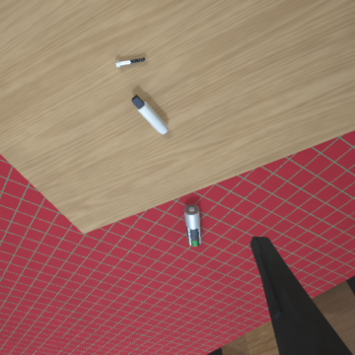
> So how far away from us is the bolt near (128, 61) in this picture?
11.0in
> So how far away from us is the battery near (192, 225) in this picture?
16.4in
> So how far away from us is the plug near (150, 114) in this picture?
12.1in
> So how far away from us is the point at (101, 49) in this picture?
10.7in
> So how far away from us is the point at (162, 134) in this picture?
13.4in
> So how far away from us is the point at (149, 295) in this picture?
22.4in
